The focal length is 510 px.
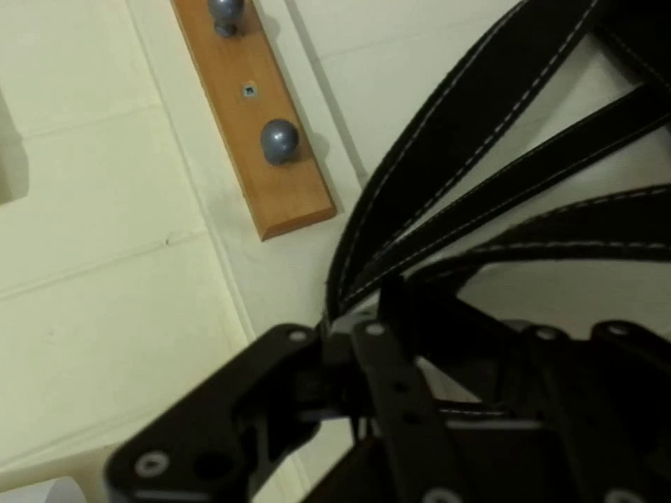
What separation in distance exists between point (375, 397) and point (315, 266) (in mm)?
189

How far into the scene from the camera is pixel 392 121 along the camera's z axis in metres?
0.341

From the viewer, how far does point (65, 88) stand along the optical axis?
296mm

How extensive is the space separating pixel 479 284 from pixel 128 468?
0.274 m

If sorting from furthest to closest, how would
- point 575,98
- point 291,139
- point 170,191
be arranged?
point 575,98
point 170,191
point 291,139

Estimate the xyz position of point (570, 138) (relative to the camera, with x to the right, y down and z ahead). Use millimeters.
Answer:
(151, -73, 338)

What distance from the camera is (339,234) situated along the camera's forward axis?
290 mm

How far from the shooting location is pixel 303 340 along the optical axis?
120 millimetres

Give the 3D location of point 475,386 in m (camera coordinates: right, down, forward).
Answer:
(0.036, 0.035, 0.136)

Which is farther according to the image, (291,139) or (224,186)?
(224,186)

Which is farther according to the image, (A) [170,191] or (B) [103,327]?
(A) [170,191]

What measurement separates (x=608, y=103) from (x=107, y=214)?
1.095 feet

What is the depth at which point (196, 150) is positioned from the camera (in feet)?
0.929

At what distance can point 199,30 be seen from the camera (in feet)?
0.937

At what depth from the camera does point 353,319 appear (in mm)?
139

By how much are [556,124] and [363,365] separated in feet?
0.988

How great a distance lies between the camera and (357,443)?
94 mm

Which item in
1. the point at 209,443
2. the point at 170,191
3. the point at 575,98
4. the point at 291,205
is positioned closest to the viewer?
the point at 209,443

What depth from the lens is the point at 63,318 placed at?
26.7 cm

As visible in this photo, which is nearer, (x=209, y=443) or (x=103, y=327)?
(x=209, y=443)

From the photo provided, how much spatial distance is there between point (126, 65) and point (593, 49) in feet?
1.039

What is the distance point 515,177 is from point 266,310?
0.174m

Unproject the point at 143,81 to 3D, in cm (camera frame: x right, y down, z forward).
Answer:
(-11.6, -10.3, 30.5)
